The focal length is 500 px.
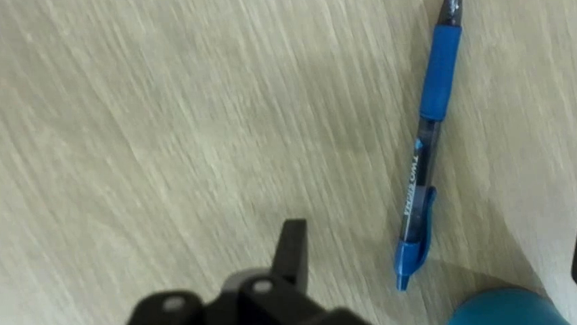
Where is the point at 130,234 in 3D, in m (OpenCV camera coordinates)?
(-0.073, 0.034, 0.241)

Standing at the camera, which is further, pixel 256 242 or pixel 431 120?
pixel 256 242

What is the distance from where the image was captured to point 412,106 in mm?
207

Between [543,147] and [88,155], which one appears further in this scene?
[88,155]

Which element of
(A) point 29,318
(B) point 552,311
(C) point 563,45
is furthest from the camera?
(A) point 29,318

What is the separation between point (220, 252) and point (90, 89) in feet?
0.30

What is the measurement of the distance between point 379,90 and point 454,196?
6.0cm

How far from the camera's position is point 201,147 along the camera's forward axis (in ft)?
0.73

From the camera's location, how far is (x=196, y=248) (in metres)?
0.24

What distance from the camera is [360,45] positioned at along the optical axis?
201 millimetres

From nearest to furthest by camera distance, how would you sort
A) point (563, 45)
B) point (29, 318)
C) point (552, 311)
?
point (563, 45) → point (552, 311) → point (29, 318)

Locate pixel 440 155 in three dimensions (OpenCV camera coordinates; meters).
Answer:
(0.067, -0.003, 0.213)

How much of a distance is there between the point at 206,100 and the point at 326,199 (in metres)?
0.07

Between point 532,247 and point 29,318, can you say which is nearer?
point 532,247

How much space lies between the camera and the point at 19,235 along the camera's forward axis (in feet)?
0.81

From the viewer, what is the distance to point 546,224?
8.60 inches

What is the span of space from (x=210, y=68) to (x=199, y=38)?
1.2 centimetres

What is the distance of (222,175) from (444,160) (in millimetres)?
99

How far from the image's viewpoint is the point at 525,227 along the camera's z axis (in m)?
0.22

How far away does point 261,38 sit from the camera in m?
0.20

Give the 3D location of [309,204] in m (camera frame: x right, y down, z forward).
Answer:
(0.010, 0.019, 0.226)

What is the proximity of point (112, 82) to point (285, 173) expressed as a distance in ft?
0.26

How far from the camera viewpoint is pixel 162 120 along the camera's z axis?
0.724 ft
